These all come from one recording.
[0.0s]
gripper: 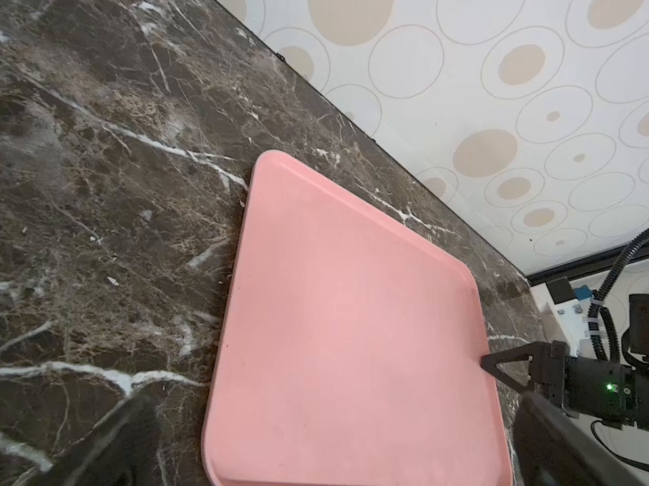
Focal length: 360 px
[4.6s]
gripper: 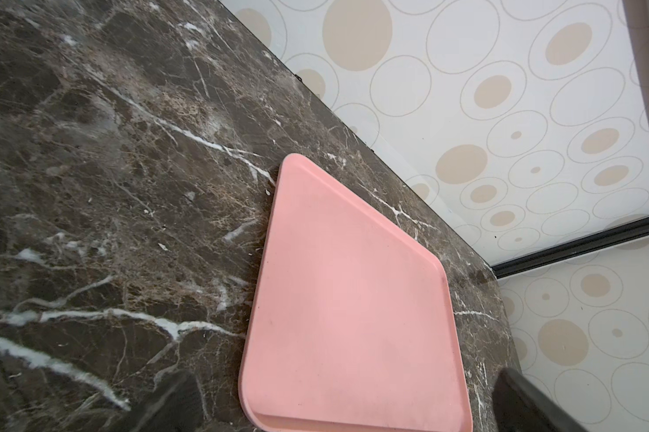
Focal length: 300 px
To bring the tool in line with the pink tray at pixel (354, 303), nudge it right.
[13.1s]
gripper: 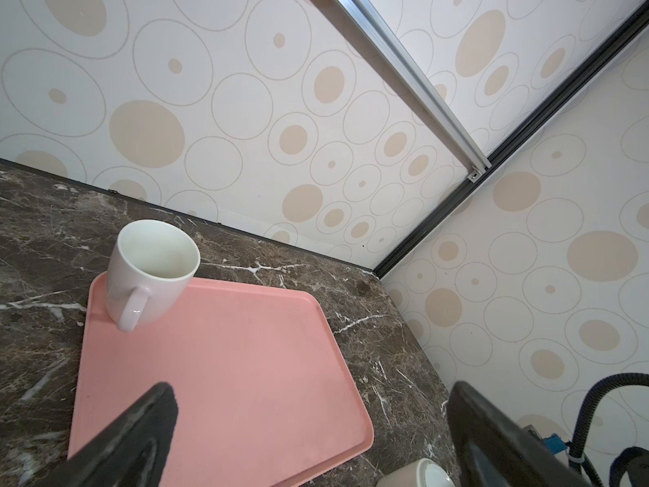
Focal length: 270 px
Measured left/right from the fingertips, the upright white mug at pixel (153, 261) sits 18.6 cm left.
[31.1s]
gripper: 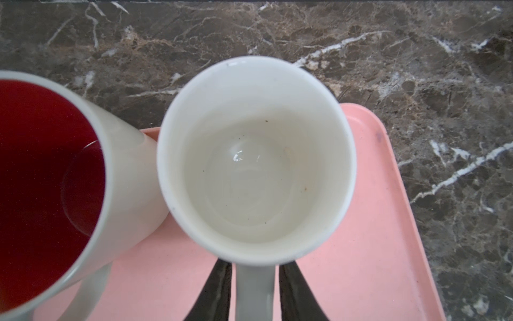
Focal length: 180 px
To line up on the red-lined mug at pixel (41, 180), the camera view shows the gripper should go up.
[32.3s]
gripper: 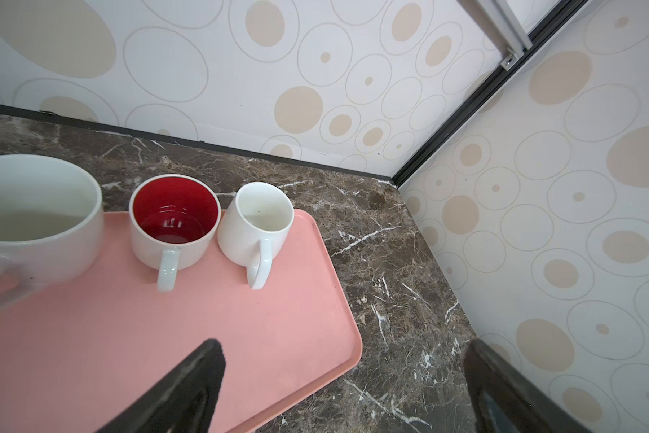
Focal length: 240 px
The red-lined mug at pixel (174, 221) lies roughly 31.2 cm from the fingertips.
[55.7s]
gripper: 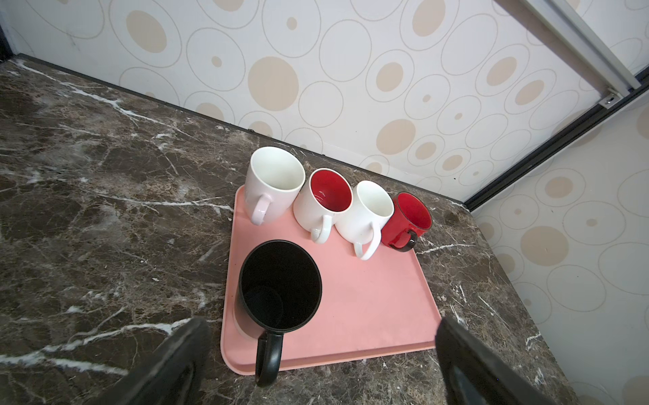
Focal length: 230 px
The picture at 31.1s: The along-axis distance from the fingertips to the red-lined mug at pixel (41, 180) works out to 4.4 cm.
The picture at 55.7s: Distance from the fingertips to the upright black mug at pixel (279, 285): 22.6 cm.
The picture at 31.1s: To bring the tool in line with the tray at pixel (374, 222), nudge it right.
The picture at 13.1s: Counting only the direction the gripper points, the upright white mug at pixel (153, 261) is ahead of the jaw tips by 22.8 cm.
